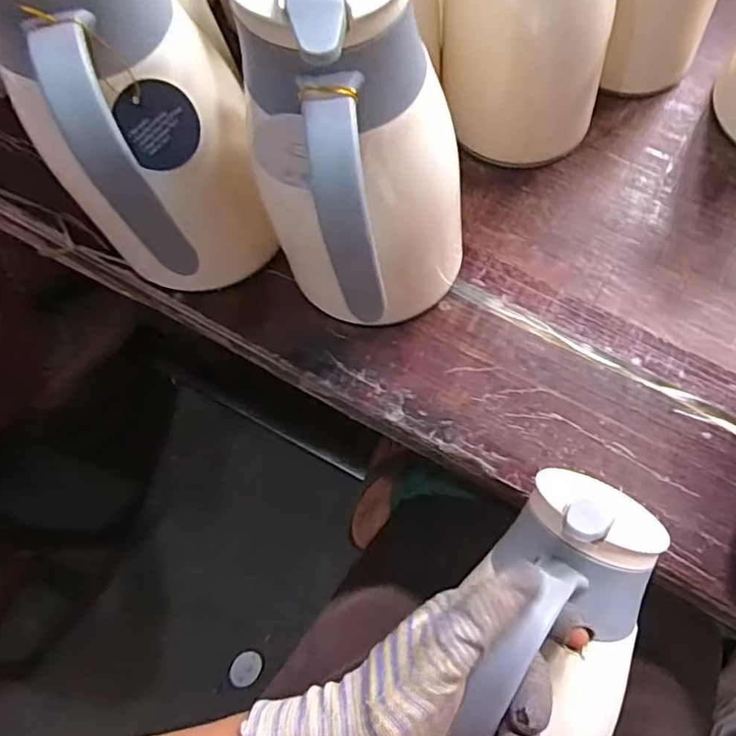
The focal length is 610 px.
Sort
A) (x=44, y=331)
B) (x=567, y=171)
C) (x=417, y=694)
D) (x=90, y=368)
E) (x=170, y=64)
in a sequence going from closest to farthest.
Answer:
(x=417, y=694)
(x=170, y=64)
(x=567, y=171)
(x=44, y=331)
(x=90, y=368)

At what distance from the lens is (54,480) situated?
1009 millimetres

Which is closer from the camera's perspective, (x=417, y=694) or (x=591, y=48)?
(x=417, y=694)

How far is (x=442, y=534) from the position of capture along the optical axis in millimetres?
588

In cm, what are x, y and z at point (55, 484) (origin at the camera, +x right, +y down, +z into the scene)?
(-45.5, 17.6, 101.3)

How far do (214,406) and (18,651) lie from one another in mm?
463

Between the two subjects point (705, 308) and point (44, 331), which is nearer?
point (705, 308)

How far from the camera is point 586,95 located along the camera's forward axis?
47.4cm

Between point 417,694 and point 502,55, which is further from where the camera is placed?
point 502,55

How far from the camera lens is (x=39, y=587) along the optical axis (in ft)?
3.36

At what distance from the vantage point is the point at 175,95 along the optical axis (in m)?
0.38

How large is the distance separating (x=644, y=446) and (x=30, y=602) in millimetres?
969

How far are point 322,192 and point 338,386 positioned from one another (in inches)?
7.95

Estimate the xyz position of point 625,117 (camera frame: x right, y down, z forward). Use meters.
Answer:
(0.244, -0.236, 0.542)

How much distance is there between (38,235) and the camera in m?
0.56

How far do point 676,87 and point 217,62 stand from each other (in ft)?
1.39

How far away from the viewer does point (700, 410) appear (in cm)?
43.3

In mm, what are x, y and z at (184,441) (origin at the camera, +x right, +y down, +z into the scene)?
(-304, 128, 1131)

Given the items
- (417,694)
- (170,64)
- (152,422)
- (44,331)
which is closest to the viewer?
(417,694)

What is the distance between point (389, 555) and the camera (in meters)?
0.57

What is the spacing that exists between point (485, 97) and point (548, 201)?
0.339 ft

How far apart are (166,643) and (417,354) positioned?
81.5cm

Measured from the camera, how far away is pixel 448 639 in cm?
27.2
